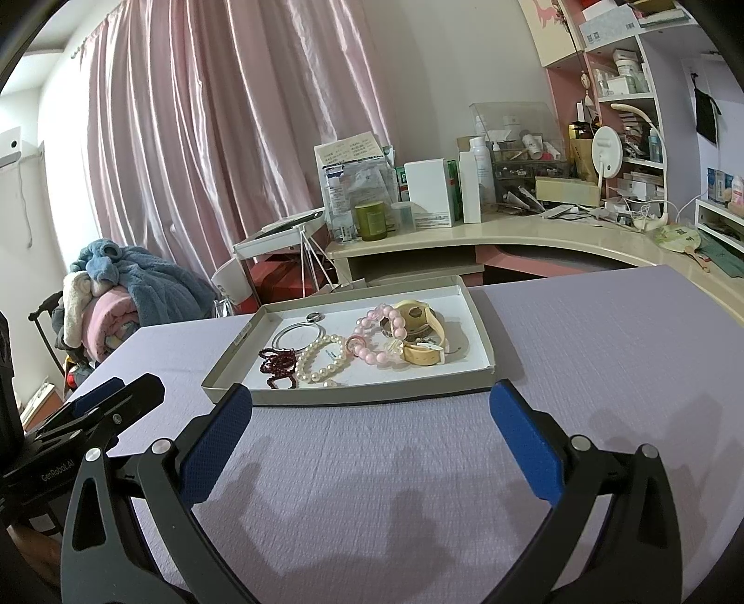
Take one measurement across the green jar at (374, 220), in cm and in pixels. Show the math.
Real span: about 7.5 cm
Opposite edges: (357, 224), (385, 219)
Apparent span = sqrt((385 - 357)^2 + (224 - 219)^2) = 28 px
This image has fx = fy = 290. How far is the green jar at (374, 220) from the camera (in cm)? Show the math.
Depth = focal length * real span / apparent span = 290 * 7.5 / 28 = 77.7 cm
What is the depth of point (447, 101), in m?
0.85
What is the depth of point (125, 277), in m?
0.80
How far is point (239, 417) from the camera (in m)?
0.09
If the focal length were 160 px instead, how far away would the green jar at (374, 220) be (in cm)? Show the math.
Depth = focal length * real span / apparent span = 160 * 7.5 / 28 = 42.9 cm
